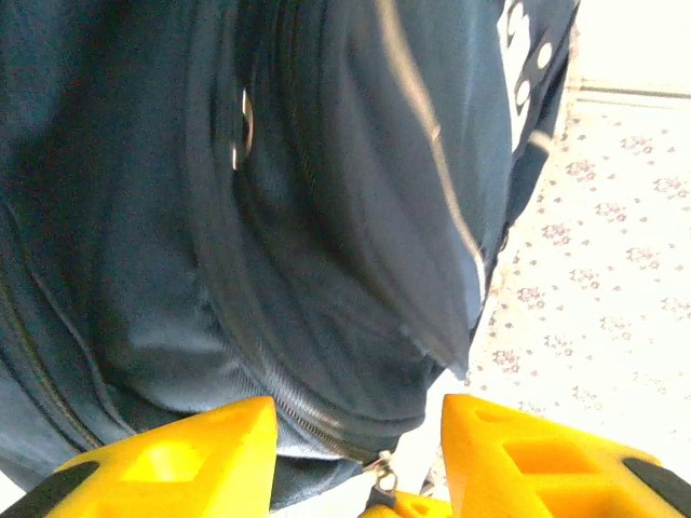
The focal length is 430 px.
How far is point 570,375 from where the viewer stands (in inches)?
25.56

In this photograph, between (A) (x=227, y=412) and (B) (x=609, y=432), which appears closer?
(A) (x=227, y=412)

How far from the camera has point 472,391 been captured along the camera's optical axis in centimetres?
71.5

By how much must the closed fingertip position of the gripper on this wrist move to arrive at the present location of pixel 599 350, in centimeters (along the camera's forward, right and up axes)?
(54.3, 37.6, -10.2)

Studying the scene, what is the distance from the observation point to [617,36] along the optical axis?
22.88 inches

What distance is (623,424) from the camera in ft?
1.985

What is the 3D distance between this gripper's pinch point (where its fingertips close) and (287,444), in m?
0.048

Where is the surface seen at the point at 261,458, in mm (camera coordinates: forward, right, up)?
(81, -17, -38)

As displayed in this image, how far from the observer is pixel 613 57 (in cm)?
62.4

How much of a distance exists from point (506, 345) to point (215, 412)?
0.692 meters

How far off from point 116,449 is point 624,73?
0.812 metres

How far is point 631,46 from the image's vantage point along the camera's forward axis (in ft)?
1.938

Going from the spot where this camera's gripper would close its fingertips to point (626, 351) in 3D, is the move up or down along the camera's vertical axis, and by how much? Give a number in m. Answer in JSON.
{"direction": "down", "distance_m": 0.100}

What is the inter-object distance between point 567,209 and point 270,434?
72.3cm

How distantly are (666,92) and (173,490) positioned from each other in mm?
834

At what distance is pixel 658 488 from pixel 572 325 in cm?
68.2

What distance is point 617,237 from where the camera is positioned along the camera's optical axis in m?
0.654

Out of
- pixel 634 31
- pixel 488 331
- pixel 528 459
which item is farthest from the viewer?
pixel 488 331

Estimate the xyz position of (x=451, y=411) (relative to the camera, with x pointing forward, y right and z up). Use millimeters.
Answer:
(82, 20, -30)

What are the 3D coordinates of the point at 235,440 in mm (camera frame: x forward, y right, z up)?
(70, -19, -30)

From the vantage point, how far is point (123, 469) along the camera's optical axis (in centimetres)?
6.2

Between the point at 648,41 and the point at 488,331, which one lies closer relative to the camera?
the point at 648,41

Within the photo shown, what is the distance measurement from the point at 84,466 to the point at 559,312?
71.7 cm

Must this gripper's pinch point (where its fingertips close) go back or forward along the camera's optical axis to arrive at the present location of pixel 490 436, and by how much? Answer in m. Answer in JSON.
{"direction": "back", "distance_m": 0.023}

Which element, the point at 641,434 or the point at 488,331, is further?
the point at 488,331

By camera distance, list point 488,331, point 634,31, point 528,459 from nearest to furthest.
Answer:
point 528,459, point 634,31, point 488,331

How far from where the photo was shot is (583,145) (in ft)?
2.311
